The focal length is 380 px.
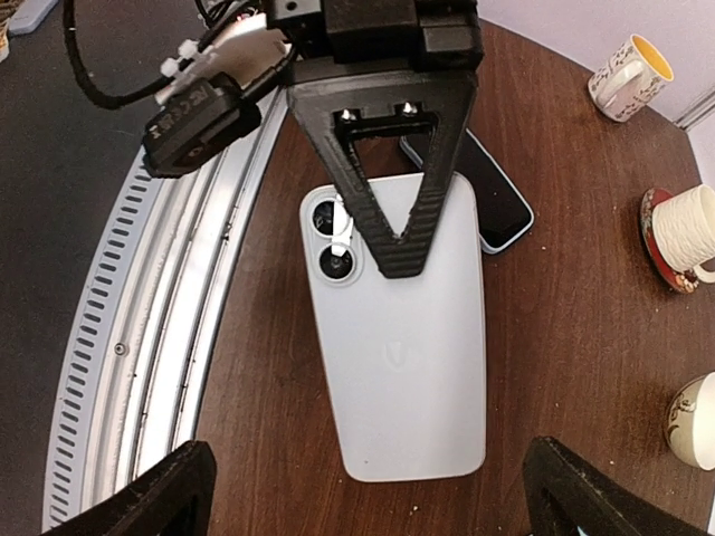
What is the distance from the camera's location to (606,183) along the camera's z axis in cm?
41.9

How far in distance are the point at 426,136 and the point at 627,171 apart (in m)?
0.323

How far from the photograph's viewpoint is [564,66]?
1.585ft

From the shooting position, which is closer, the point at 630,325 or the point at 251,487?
the point at 251,487

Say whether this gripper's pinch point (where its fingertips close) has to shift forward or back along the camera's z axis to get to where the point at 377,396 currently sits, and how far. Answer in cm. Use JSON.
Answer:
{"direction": "forward", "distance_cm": 6.6}

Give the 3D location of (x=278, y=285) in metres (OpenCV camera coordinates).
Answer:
(-0.068, 0.016, 0.303)

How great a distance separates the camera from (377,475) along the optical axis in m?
0.168

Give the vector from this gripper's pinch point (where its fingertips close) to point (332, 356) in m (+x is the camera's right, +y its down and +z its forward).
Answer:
(-0.015, -0.016, 0.066)

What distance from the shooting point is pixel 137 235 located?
0.288 m

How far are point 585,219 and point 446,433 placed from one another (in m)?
0.350

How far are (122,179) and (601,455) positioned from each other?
0.553 metres

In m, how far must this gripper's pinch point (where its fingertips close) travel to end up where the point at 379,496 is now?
0.219

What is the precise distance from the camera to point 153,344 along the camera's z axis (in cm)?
26.7

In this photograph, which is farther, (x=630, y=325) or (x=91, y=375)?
(x=630, y=325)

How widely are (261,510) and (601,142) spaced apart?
588 mm

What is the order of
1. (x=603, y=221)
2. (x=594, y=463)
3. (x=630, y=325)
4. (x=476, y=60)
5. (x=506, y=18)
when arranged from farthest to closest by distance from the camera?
(x=506, y=18), (x=603, y=221), (x=630, y=325), (x=594, y=463), (x=476, y=60)

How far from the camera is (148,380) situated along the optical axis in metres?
0.258

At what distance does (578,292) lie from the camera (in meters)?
0.360

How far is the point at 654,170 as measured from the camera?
46.1cm

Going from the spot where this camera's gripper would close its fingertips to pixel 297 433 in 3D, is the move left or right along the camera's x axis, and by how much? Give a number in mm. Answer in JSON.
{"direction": "left", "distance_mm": 52}

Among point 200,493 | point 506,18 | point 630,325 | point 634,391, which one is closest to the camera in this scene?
point 200,493

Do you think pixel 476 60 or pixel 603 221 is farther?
pixel 603 221

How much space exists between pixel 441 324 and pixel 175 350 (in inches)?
8.69

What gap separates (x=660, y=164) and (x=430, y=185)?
0.590 metres

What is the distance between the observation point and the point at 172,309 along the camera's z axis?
278mm

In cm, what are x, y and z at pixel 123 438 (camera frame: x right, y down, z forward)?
(-19.1, 13.8, 23.9)

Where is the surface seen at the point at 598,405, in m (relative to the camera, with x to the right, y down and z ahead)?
(0.247, 0.148, 0.326)
